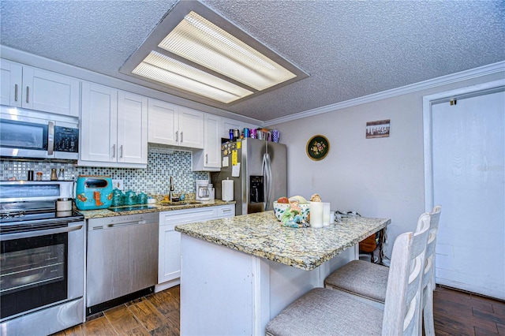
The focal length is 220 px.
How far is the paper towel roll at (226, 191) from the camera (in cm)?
327.0
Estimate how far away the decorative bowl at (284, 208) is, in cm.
152.2
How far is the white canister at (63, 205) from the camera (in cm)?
211.5
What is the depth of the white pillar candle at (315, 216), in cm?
136.6
